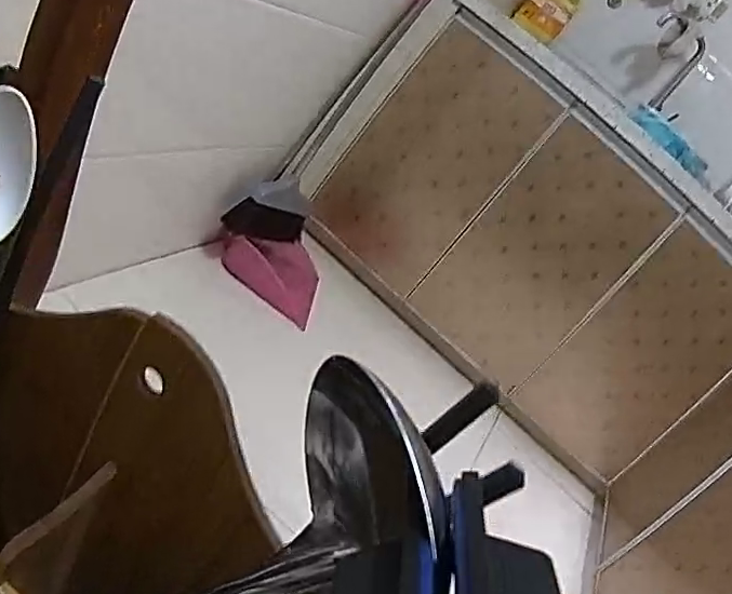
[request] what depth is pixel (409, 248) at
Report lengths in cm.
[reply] 179 cm
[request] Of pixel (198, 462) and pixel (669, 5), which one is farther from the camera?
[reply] Pixel (669, 5)
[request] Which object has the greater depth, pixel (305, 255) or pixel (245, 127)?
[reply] Pixel (305, 255)
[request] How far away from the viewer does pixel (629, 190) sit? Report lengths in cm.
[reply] 152 cm
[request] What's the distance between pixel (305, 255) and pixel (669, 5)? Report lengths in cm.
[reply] 138 cm
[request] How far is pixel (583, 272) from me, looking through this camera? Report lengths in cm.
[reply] 161 cm
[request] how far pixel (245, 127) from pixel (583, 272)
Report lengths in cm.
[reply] 90 cm
